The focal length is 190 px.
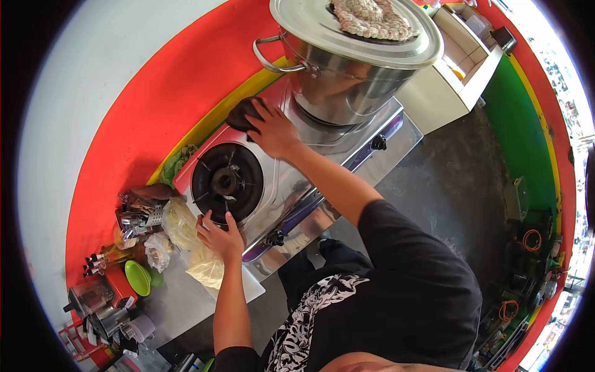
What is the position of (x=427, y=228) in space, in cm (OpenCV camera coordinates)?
(99.6, 33.4, 135.4)

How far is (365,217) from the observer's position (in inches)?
13.99

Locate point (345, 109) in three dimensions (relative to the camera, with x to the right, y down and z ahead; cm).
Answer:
(9.4, -20.4, 45.8)

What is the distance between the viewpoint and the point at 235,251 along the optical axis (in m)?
0.44

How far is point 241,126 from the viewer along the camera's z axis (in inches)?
18.96

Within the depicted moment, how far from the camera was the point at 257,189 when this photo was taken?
1.621ft

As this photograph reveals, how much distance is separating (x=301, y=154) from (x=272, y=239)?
0.26 m

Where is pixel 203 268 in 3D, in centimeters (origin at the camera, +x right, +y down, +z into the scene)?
(-31.5, 23.8, 46.4)

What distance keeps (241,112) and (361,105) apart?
0.33 metres

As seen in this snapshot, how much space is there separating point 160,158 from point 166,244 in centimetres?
32.4

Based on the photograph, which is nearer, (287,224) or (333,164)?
(333,164)

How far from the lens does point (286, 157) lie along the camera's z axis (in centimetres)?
44.4

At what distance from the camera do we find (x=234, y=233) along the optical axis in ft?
1.50

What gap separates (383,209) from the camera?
1.075 feet

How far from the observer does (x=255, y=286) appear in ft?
1.88

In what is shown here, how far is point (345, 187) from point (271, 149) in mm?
203

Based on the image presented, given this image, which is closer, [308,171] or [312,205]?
[308,171]

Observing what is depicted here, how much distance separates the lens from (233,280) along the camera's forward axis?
382 millimetres

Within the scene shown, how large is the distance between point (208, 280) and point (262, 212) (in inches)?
11.32

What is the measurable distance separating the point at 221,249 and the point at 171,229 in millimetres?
226
